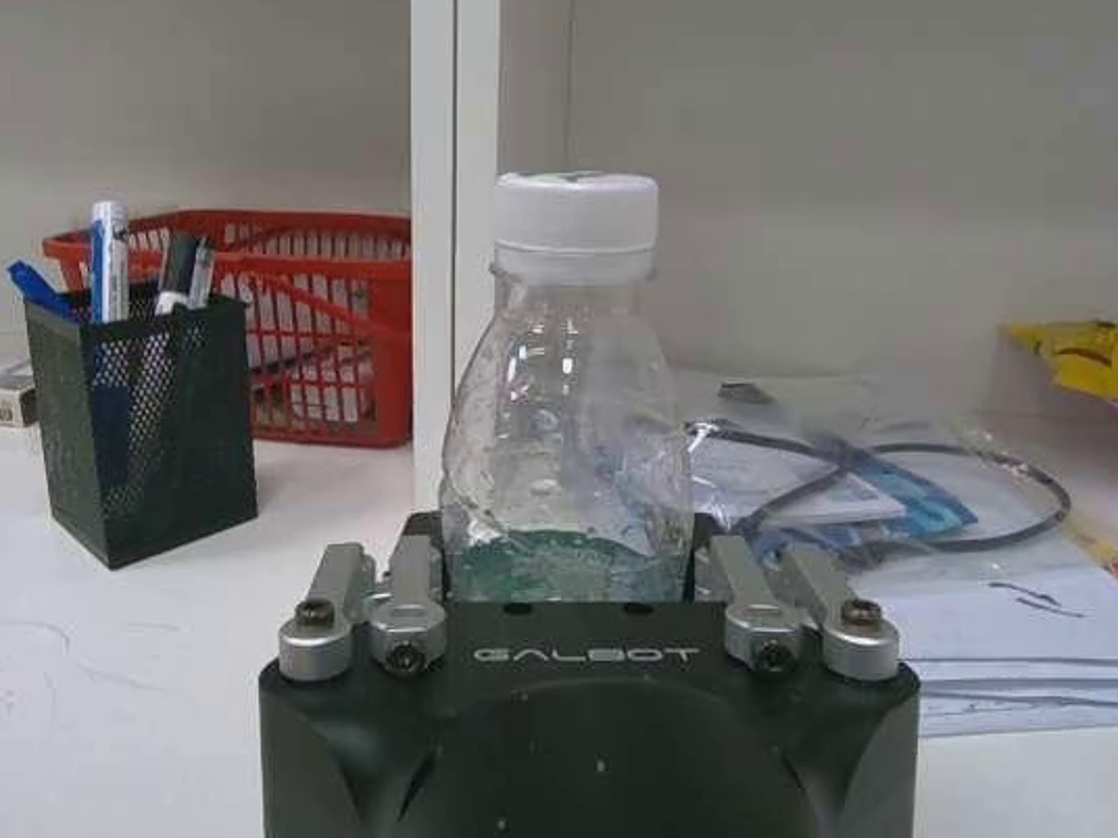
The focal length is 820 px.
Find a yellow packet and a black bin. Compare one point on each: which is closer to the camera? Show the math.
Yellow packet: pixel (1096, 357), depth ≈ 45.7 cm
Black bin: pixel (140, 395), depth ≈ 35.5 cm
Comparison: 35.5 < 45.7
Closer: black bin
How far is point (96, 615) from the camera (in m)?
0.32
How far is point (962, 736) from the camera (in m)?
0.27
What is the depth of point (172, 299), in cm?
38.6
